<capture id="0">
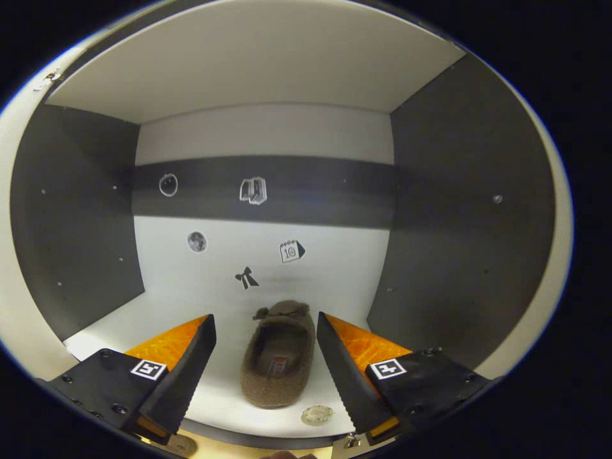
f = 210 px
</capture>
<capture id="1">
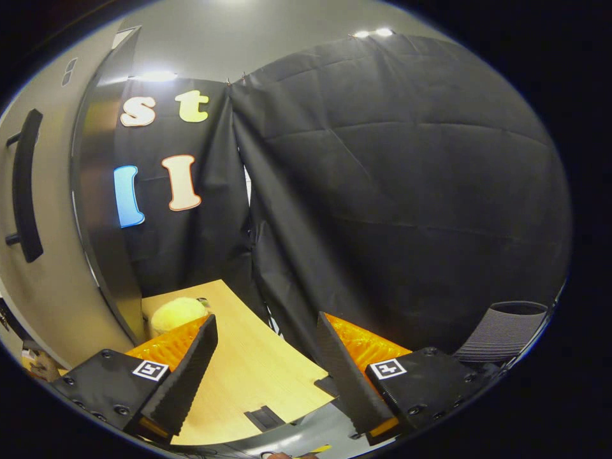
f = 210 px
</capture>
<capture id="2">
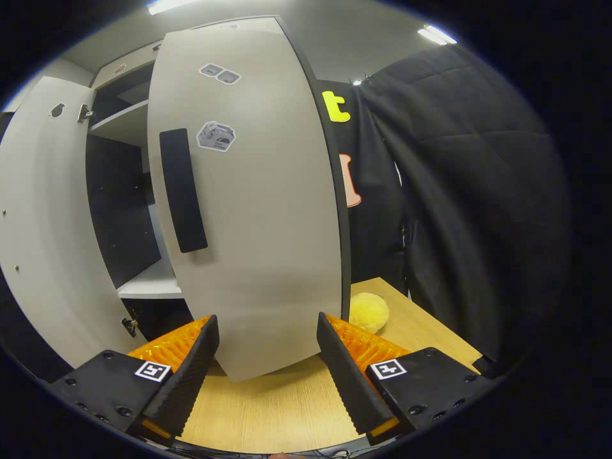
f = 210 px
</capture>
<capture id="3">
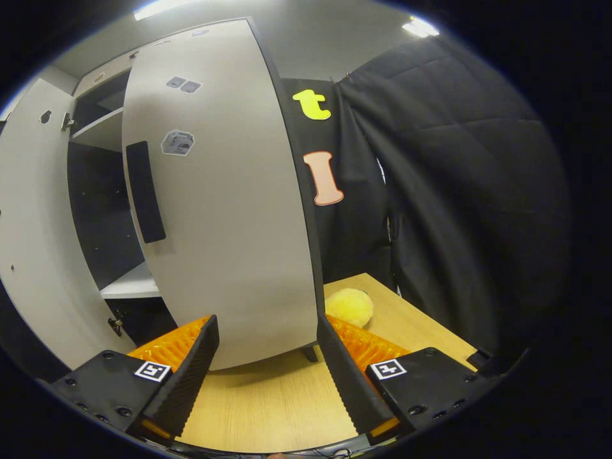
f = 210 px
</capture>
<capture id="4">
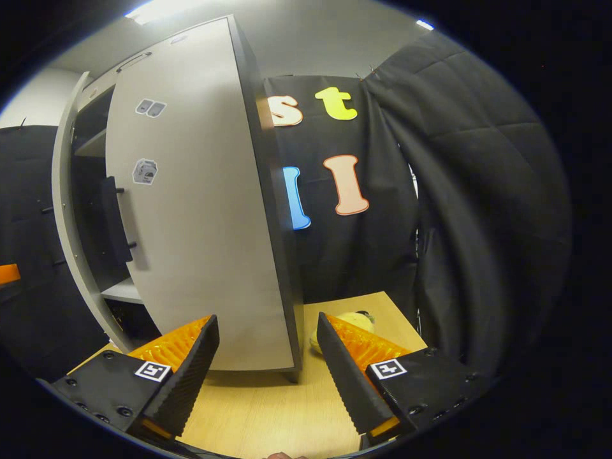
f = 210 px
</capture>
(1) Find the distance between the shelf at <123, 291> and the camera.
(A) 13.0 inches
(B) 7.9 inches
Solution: A
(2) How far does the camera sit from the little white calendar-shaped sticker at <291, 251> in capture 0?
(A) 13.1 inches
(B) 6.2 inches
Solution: A
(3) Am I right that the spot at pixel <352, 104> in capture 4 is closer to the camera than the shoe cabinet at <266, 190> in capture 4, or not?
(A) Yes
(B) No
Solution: B
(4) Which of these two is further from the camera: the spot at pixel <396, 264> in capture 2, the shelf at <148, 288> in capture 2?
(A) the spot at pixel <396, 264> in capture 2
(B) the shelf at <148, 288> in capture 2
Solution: A
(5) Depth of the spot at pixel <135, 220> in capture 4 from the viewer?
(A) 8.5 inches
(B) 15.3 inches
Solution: A
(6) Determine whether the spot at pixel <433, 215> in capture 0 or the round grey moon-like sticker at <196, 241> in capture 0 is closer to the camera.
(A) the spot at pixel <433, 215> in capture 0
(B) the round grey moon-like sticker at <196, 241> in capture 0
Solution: A
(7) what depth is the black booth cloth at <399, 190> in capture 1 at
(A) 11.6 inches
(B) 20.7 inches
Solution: B
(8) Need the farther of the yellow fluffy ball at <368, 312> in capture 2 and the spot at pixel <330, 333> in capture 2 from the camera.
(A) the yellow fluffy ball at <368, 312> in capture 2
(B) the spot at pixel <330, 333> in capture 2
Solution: A
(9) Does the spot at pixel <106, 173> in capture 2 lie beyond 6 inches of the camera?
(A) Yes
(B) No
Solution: A
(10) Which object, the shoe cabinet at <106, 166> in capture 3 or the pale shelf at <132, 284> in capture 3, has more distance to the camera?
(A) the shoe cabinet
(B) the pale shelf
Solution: A
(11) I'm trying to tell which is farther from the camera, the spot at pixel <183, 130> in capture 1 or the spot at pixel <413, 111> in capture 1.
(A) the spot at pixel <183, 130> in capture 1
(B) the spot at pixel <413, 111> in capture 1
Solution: A
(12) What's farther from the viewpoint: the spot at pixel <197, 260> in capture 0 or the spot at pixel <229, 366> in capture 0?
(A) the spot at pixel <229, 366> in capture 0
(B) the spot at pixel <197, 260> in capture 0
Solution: B
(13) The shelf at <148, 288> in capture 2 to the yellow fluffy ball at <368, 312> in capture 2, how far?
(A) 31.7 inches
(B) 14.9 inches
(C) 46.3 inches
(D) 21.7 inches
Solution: D
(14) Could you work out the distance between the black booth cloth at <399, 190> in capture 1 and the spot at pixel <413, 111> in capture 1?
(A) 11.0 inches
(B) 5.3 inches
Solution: A
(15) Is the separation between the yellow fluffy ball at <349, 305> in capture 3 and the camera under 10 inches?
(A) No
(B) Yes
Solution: A
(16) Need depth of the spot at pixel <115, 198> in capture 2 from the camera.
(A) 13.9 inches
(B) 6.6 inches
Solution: A
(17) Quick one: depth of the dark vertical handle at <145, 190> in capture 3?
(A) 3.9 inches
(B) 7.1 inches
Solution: B
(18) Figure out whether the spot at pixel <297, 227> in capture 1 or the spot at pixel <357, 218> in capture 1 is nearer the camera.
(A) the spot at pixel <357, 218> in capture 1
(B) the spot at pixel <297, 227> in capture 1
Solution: A
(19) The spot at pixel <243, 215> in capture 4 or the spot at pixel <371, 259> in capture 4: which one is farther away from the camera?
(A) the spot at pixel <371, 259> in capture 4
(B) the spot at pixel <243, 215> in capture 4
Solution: A
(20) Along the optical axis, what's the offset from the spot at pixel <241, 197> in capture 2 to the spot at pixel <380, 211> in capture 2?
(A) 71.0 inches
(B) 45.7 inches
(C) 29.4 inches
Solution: C
